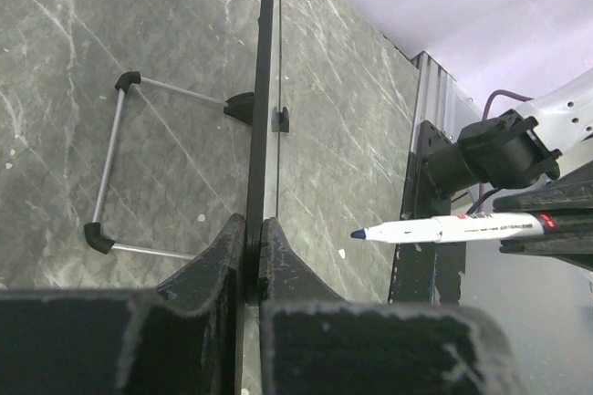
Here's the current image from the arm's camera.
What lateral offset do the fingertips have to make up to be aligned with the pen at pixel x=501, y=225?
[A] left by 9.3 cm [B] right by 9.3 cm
B
